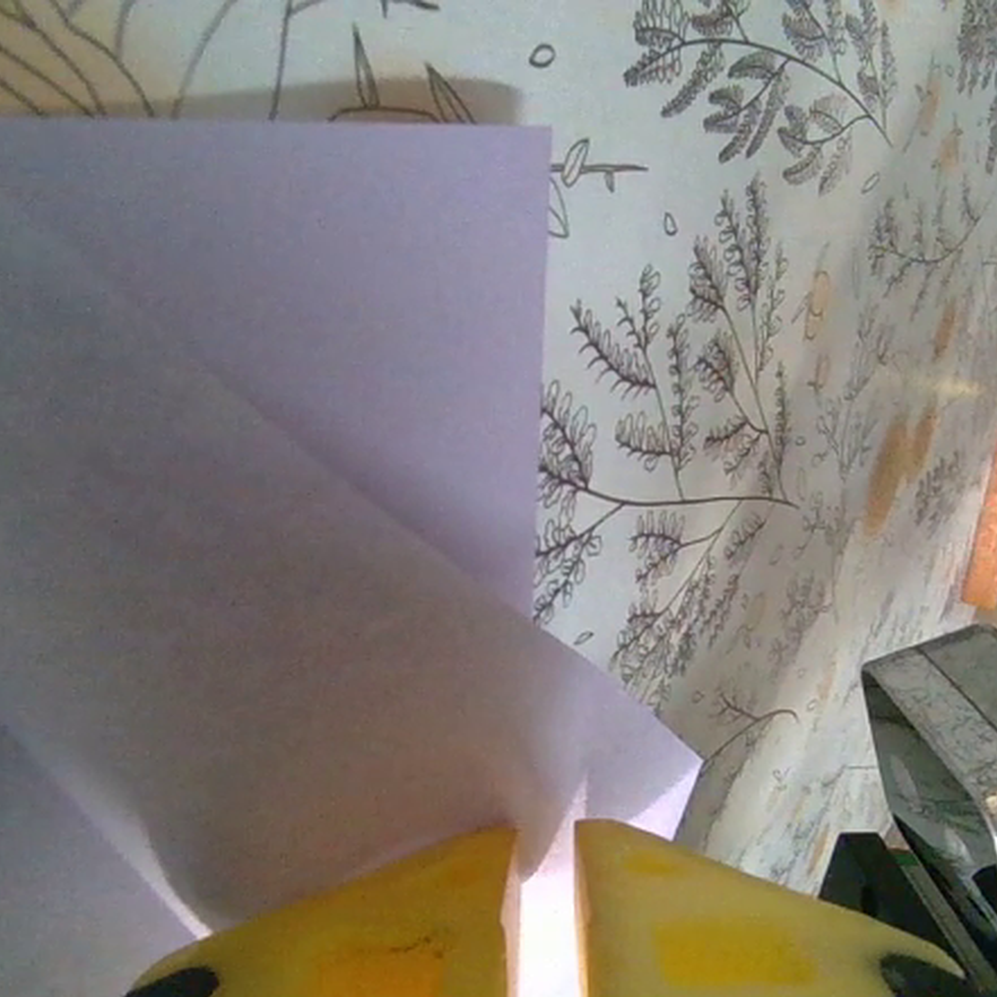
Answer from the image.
1. Where along the depth axis is the paper at (163, 588), counting from the camera?
~6.1 centimeters
2. What's the sideways correction so the jaws line up with the paper at (163, 588)?
left by 2.7 centimeters
